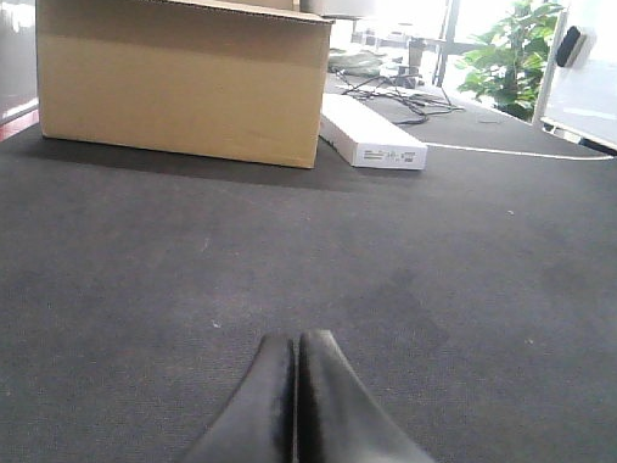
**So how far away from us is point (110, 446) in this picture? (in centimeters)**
35.2 centimeters

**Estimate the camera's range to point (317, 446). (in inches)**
3.4 inches

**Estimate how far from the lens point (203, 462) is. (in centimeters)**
7.3 centimeters

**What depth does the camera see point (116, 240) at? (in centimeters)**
63.4 centimeters

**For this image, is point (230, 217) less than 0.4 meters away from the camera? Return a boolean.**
false

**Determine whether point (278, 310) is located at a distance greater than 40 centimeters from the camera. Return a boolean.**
true

